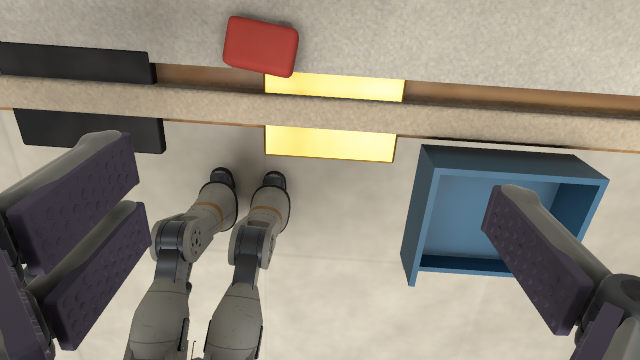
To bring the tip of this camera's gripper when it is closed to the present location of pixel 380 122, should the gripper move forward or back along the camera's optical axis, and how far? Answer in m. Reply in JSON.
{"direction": "forward", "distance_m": 0.214}

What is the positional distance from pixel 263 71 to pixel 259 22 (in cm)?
3.9

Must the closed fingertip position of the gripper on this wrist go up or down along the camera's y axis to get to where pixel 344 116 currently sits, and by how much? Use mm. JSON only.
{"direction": "up", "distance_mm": 65}

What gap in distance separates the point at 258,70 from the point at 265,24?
37 millimetres

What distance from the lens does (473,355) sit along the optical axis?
1.553m

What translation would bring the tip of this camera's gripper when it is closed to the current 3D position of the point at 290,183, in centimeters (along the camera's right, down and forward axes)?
(-9.3, 0.5, 108.3)

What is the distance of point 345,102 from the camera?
340 millimetres

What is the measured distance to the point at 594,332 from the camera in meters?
0.074

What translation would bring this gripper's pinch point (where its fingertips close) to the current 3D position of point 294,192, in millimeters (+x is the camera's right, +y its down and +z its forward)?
(-81, 34, 1098)

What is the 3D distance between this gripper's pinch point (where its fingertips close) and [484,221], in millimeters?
60

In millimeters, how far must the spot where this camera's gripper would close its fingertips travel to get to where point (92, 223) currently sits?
68

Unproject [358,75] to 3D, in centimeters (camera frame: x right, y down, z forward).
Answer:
(3.4, -9.3, 33.6)

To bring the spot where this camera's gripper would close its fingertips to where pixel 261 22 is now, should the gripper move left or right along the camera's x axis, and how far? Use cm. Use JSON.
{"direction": "left", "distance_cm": 4.6}

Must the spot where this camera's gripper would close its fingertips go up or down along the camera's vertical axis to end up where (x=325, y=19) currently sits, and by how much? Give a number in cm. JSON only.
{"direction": "up", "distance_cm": 14.1}

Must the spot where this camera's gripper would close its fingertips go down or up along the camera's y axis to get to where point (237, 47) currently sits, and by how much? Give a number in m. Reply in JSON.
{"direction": "up", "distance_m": 0.115}

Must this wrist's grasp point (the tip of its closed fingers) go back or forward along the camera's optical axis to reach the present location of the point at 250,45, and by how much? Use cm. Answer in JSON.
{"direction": "forward", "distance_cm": 17.7}

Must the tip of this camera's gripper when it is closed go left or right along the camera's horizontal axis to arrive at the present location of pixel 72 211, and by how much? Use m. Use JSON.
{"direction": "left", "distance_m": 0.061}

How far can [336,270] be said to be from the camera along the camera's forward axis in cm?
137.2

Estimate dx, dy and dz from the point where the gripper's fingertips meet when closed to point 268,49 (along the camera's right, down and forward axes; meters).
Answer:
(-0.041, -0.114, 0.177)

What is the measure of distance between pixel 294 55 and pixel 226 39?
0.057 meters
